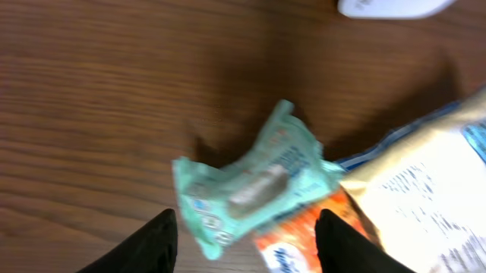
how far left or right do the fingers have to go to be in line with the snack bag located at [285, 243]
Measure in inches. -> right 1
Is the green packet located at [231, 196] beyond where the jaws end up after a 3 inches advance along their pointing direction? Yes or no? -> No.
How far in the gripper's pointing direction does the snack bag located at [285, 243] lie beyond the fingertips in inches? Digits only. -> 2
